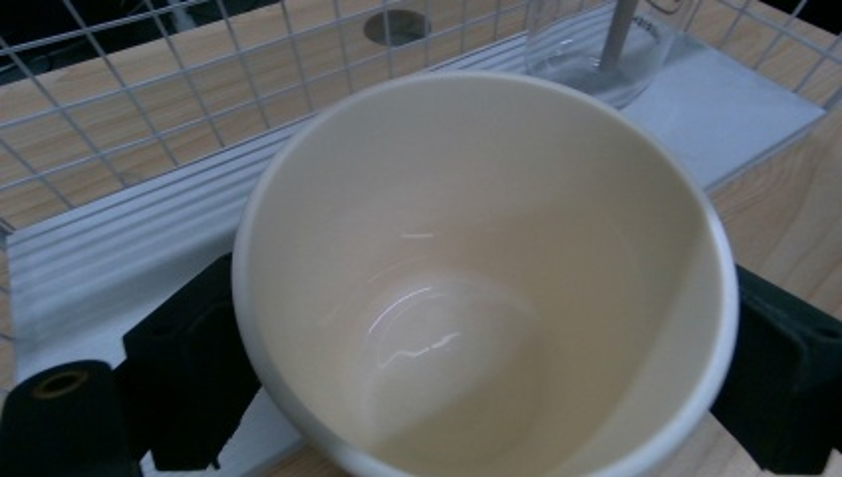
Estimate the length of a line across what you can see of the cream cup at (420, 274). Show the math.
Real size ≈ 7.9 cm
Endpoints: (233, 274), (733, 274)
Size in the image = 733 - 233 = 500 px
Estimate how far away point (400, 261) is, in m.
0.122
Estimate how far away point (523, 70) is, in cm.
25.5
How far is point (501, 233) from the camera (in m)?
0.117
